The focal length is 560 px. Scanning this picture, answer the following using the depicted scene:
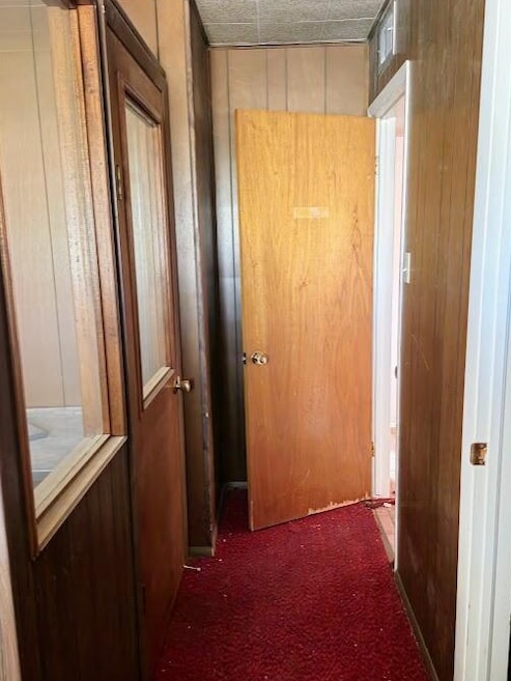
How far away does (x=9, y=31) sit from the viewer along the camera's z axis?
70.1 inches

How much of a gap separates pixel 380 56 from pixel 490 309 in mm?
1769

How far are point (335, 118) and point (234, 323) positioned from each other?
1.19m

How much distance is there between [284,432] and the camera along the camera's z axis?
286 cm

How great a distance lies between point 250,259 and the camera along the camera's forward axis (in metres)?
2.71

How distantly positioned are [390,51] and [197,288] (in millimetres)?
1306

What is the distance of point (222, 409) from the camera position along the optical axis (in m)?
3.17

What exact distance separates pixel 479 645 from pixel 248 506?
1.59m

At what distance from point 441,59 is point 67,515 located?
1.61m

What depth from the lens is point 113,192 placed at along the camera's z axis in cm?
152

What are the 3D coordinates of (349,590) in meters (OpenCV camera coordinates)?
(0.39, 1.04, 2.31)

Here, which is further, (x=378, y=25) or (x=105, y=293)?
(x=378, y=25)

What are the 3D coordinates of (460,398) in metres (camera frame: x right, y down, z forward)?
(0.56, 0.16, 1.52)

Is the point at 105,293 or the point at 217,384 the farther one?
the point at 217,384

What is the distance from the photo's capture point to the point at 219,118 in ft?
10.0

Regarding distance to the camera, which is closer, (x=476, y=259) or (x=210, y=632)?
(x=476, y=259)

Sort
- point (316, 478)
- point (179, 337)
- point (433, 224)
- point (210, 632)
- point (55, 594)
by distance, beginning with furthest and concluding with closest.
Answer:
point (316, 478) → point (179, 337) → point (210, 632) → point (433, 224) → point (55, 594)

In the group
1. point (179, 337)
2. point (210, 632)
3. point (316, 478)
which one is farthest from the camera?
point (316, 478)

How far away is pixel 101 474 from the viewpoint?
137 centimetres

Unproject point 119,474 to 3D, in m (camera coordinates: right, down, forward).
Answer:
(-0.38, 0.37, 1.53)

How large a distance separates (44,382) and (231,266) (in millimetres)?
1767

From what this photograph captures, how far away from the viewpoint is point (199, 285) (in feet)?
8.22

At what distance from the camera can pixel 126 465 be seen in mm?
1597
